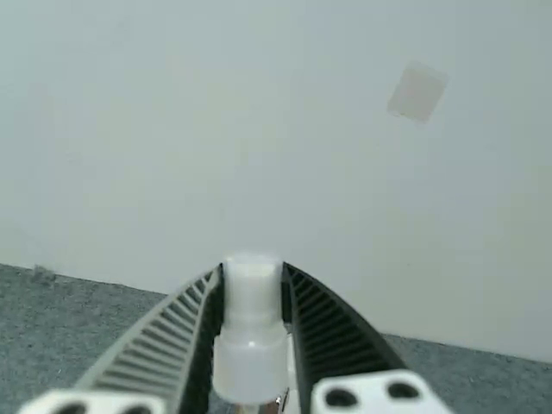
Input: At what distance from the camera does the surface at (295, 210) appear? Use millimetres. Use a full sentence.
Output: The surface at (295, 210) has a depth from the camera of 587 mm.
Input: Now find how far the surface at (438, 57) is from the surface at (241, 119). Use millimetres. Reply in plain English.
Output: Straight-line distance, the surface at (241, 119) to the surface at (438, 57): 260 mm.
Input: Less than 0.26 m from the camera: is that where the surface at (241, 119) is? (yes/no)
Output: no
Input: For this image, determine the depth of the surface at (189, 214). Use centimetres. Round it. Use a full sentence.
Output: The camera is separated from the surface at (189, 214) by 58 cm.
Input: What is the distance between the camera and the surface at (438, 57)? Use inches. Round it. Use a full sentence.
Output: From the viewpoint of this photo, the surface at (438, 57) is 19 in away.
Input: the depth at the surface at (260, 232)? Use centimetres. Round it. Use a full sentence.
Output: The camera sees the surface at (260, 232) at a depth of 60 cm.
